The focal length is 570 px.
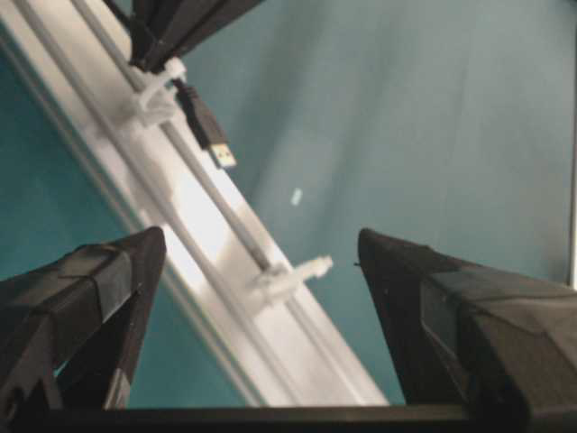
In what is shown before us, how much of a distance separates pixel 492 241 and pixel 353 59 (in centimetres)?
17.9

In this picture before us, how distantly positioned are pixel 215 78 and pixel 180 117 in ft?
0.213

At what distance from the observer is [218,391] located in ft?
1.033

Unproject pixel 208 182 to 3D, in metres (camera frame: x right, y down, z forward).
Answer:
(-0.039, -0.017, 0.326)

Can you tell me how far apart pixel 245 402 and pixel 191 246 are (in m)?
0.091

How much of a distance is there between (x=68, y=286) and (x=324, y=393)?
0.777ft

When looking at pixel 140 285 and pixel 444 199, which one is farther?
pixel 444 199

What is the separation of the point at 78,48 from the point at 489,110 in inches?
13.69

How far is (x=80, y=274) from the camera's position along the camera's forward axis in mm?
109

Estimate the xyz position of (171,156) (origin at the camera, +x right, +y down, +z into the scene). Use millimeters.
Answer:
(-59, -31, 322)

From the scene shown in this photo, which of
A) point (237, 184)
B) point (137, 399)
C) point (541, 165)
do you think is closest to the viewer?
point (137, 399)

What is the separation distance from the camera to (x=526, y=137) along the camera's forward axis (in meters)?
0.513

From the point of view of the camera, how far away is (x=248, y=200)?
365mm

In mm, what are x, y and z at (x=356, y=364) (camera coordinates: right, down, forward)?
(45, 87, 327)

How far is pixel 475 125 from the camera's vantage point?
1.598ft

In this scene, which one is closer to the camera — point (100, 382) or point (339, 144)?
point (100, 382)

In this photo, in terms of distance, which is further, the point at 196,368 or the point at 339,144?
the point at 339,144

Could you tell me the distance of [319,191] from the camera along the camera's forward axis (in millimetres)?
393

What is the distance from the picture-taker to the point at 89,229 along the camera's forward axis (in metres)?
0.314

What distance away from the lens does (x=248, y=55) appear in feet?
1.323

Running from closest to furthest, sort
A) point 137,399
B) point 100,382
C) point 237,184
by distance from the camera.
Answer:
point 100,382 < point 137,399 < point 237,184

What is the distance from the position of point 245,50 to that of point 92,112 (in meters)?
0.135

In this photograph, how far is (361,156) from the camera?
0.420m
